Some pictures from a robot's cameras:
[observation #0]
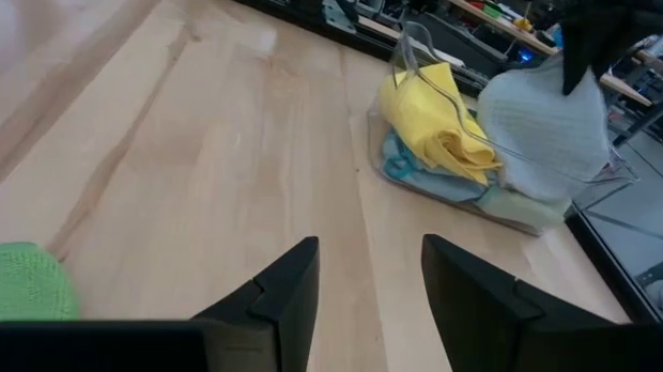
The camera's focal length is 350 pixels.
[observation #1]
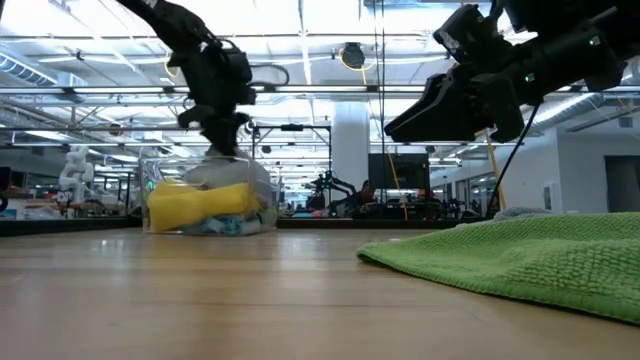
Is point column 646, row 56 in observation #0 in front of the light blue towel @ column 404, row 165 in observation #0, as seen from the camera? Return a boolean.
false

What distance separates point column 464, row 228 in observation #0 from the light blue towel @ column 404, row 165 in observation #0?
8.8 cm

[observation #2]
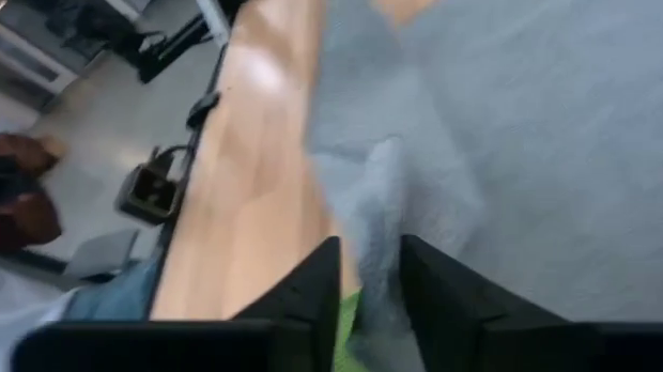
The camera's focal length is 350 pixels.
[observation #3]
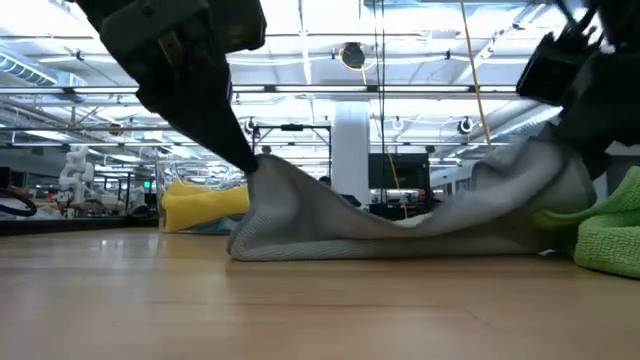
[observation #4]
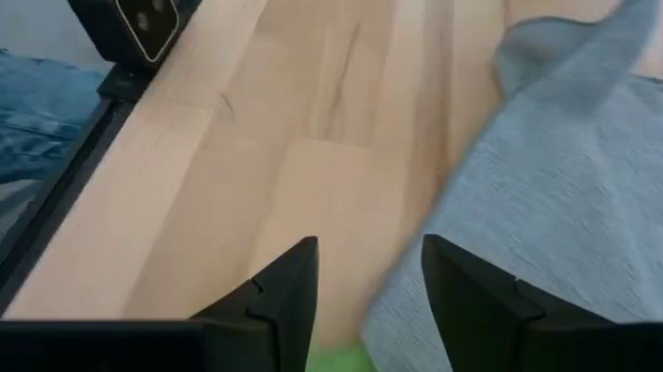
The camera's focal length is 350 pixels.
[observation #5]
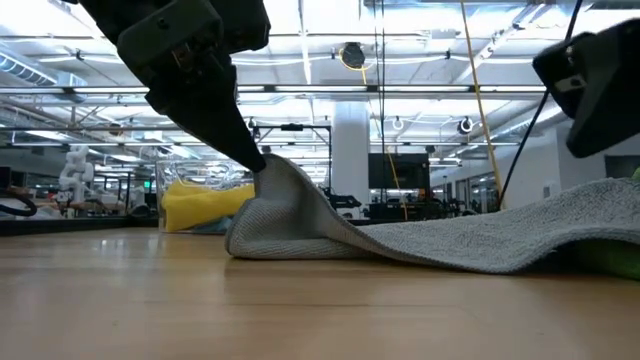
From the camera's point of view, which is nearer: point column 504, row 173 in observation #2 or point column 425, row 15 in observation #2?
point column 504, row 173 in observation #2

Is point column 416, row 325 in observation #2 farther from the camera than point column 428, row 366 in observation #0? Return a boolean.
false

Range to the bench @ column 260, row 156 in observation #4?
19.2 cm

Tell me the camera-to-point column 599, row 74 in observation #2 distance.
16.7 cm

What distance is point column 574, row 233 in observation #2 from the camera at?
14.0 cm

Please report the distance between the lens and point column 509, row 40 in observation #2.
21.1 cm

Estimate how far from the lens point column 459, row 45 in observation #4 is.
25.5 cm

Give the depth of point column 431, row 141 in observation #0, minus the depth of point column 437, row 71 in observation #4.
7.8 cm

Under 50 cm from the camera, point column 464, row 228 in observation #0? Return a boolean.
true

